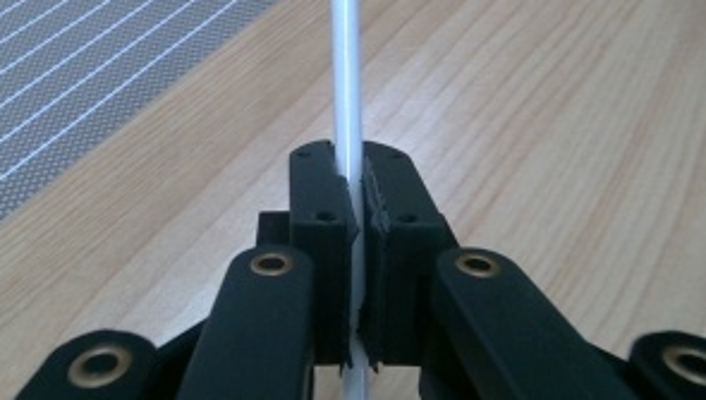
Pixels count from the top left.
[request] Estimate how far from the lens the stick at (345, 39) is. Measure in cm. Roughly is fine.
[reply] 10
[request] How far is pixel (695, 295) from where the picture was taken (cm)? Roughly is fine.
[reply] 16
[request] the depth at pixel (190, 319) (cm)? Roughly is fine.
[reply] 14
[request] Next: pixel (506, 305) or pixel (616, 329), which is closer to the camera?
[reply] pixel (506, 305)
